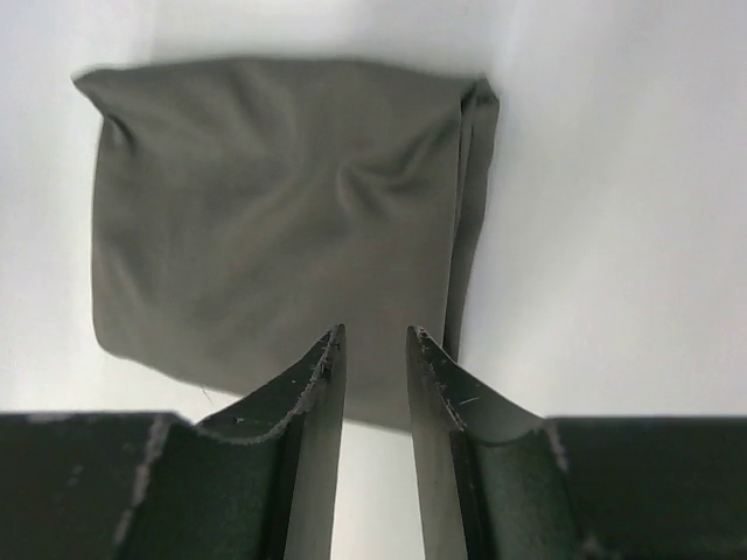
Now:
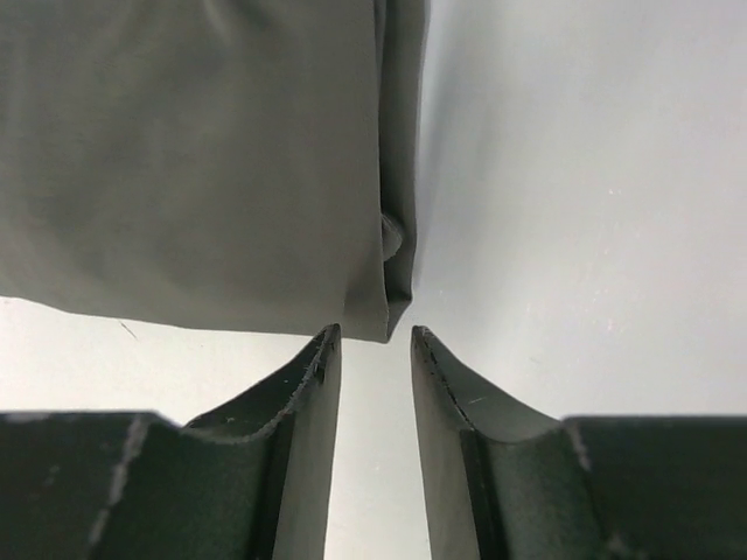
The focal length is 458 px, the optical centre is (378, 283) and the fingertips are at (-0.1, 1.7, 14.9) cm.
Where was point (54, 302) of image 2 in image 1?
[175, 372]
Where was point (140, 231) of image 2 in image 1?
[254, 333]
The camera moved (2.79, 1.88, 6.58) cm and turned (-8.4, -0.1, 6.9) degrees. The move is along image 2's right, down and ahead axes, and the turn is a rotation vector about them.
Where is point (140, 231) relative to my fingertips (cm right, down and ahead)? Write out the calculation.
Match in image 1: (254, 333)
Lens distortion: small
Without the rotation = (254, 333) rotated by (8.4, 0.1, -6.9) degrees = (259, 280)
Shift in x = 259 − 140 = 119 px
Pixels from centre = 259 − 378 = -119 px
Depth = (focal length × move right − pixels from centre × move ahead) / shift = (458 × 2.79 − (-119) × 6.58) / 119 = (1277.82 − (-783.02)) / 119 = 2060.84 / 119 = 17.3 cm
Right of the camera = (x − centre x) × depth / focal length = (140 − 378) × 17.3 / 458 = -9.0 cm
Down from the camera = (y − centre y) × depth / focal length = (231 − 283) × 17.3 / 458 = -2.0 cm
From the fingertips = (right, down, depth) − fingertips = (-9.0, -2.0, 17.3) − (-0.1, 1.7, 14.9) = (-8.9, -3.7, 2.4) cm
If I closed now, would that point be between the fingertips? no
